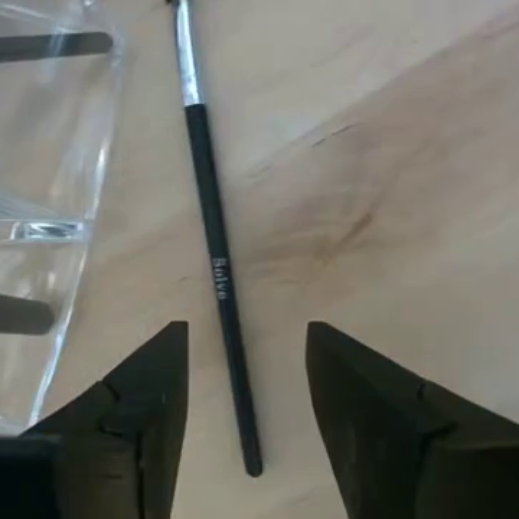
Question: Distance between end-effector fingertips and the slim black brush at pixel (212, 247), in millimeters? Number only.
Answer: 31

